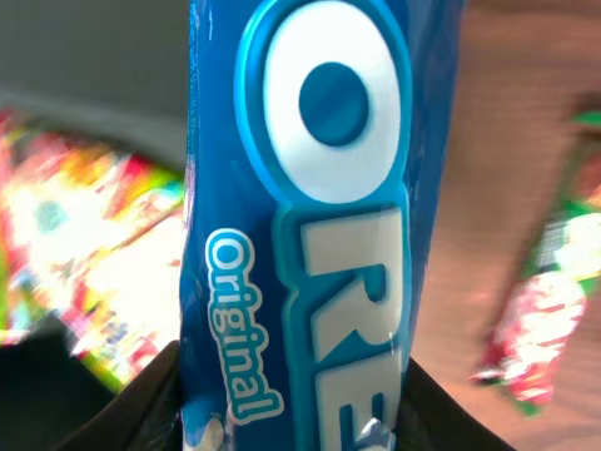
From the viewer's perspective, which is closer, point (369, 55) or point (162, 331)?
point (369, 55)

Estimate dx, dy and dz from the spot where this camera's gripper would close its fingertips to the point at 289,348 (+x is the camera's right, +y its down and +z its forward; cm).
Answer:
(0.4, -1.5, -3.0)

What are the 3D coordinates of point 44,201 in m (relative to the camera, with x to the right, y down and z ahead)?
(-0.136, -0.013, 0.206)

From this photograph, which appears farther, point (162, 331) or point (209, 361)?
point (162, 331)

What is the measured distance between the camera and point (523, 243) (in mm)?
204

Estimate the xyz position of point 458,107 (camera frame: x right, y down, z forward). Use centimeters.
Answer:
(7.2, -5.4, 19.0)

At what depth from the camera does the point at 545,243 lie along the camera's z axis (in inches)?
7.54

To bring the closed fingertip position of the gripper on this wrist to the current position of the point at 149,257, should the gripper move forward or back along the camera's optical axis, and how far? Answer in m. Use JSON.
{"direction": "forward", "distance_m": 0.116}

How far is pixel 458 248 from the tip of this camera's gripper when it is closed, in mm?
145

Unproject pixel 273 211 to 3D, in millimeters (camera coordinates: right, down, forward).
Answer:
(-4, -2, 61)

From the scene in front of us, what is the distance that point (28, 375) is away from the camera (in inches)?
8.91

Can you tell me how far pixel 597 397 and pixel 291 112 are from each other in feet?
0.822

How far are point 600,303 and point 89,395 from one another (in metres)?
0.279

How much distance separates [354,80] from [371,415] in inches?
2.18

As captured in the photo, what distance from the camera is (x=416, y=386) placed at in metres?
0.074

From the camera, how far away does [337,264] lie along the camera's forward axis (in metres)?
0.065

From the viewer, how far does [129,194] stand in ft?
0.667

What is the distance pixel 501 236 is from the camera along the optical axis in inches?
8.05

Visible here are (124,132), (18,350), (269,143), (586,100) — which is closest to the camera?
(269,143)

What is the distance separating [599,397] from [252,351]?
0.238 metres

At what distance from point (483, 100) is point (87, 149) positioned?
19.4cm

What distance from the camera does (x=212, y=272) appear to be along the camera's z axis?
0.063m

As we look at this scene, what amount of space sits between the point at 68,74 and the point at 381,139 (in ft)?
0.685

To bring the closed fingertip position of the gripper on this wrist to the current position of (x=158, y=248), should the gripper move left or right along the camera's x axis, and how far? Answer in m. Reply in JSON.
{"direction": "left", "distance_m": 0.069}

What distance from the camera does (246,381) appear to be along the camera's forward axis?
6.6cm

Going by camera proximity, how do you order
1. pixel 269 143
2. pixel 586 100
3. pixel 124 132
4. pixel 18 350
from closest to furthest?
pixel 269 143
pixel 586 100
pixel 124 132
pixel 18 350

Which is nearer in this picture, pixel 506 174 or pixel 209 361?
pixel 209 361
